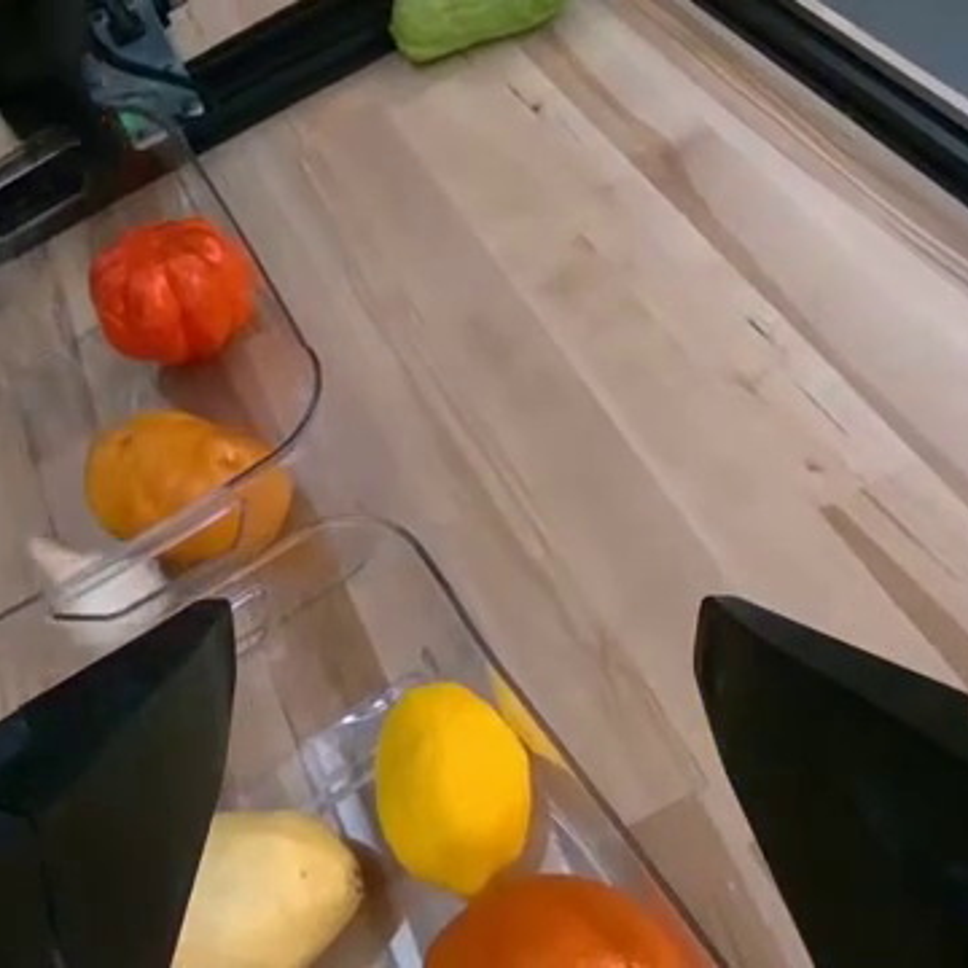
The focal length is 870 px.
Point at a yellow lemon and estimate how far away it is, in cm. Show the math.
Pixel: (450, 754)
Edge pixels: (453, 684), (453, 888)
Apparent size = 888 - 684 = 204 px
Actual size ≈ 6.4 cm
Depth = focal length · actual size / apparent size = 870 · 6.4 / 204 = 27.3 cm
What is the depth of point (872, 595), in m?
0.31
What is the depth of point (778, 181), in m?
0.42
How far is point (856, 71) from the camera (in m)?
0.42
